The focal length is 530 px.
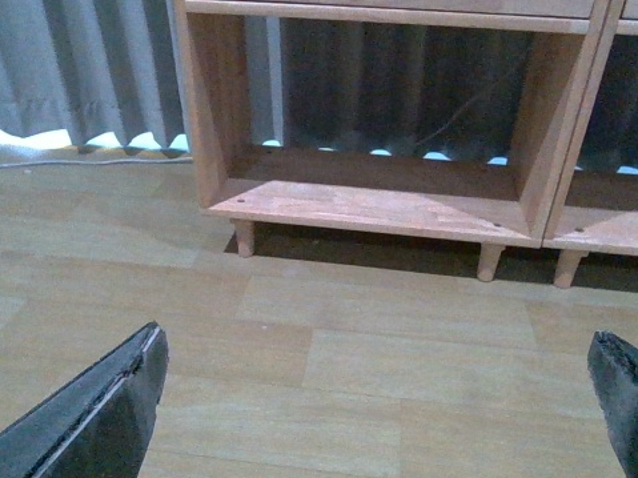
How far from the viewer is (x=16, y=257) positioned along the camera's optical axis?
1002 millimetres

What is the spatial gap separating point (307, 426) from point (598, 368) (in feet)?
2.177

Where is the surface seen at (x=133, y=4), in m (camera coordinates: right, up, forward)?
(-0.369, 0.468, 1.058)

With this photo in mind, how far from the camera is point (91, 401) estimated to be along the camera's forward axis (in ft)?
0.254

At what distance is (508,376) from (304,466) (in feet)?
1.117

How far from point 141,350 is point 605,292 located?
101.5 cm

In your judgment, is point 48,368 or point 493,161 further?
point 493,161

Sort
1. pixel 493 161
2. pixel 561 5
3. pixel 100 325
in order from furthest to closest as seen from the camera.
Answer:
pixel 493 161, pixel 100 325, pixel 561 5

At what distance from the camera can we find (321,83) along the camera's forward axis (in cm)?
106.7

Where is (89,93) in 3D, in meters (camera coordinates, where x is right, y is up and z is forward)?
(-0.512, 0.325, 1.190)

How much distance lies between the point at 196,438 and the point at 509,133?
0.820 metres

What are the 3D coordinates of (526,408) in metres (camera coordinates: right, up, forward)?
(0.294, -0.239, 0.745)

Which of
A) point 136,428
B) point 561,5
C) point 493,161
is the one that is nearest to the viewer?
point 136,428

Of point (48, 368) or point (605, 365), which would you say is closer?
point (605, 365)

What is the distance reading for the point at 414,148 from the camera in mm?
1115

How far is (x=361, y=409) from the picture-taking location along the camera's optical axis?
74.2cm

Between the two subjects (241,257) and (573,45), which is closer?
(573,45)

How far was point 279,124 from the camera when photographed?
3.664 feet

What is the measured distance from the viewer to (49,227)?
1085mm

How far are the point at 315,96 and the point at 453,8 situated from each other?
0.437m

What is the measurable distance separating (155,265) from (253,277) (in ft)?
0.613

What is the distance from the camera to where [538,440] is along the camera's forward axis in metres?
0.698

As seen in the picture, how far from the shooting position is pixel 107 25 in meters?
1.089
